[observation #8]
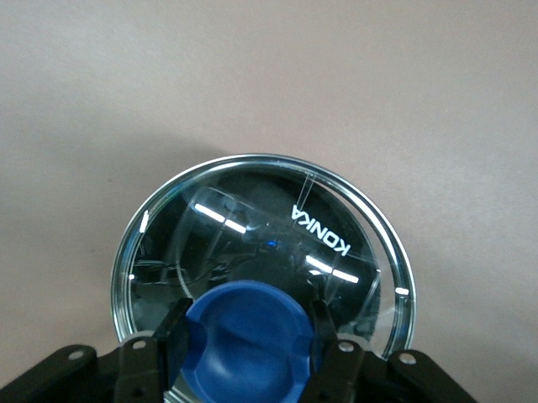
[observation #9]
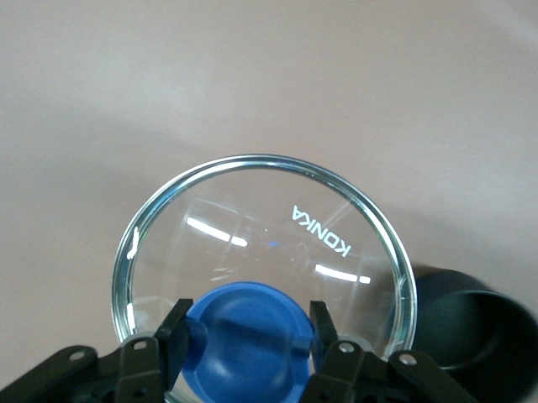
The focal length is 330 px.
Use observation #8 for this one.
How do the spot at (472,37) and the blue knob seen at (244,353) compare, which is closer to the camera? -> the blue knob seen at (244,353)
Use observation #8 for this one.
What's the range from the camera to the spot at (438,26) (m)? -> ~0.267 metres
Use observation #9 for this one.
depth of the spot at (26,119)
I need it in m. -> ~0.482 metres
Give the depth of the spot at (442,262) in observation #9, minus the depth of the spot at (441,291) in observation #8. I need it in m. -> 0.164 metres
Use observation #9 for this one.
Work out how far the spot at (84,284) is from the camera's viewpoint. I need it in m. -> ~0.514 metres
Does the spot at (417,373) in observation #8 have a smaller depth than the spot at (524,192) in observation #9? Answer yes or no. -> yes
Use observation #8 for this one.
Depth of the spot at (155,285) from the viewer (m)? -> ~0.195 metres
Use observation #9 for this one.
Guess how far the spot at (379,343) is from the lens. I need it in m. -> ~0.192 metres
